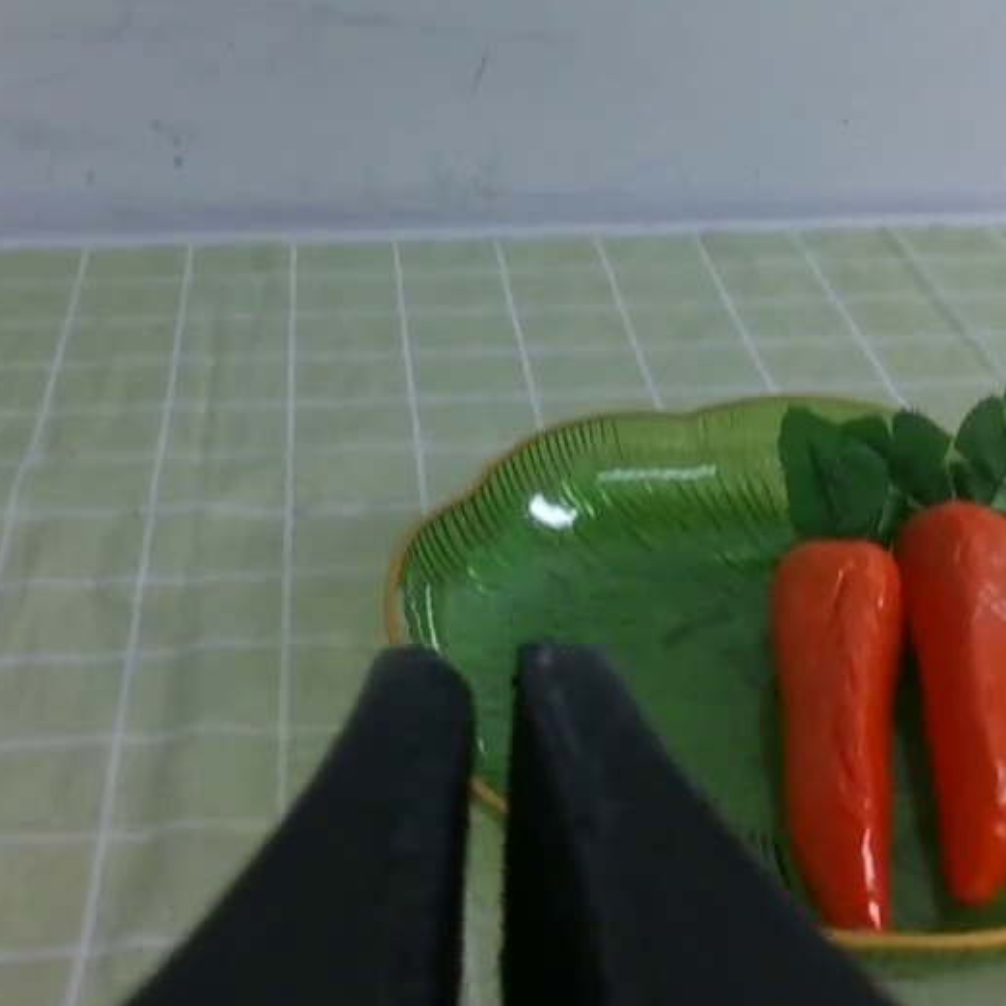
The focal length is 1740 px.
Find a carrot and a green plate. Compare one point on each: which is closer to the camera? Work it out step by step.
Carrot: pixel (831, 596), depth ≈ 49.1 cm
Green plate: pixel (609, 544), depth ≈ 56.9 cm
Compare the depths: 49.1 < 56.9
Closer: carrot
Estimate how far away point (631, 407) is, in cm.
67.4
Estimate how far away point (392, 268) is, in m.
0.787
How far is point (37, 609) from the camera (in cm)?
55.4
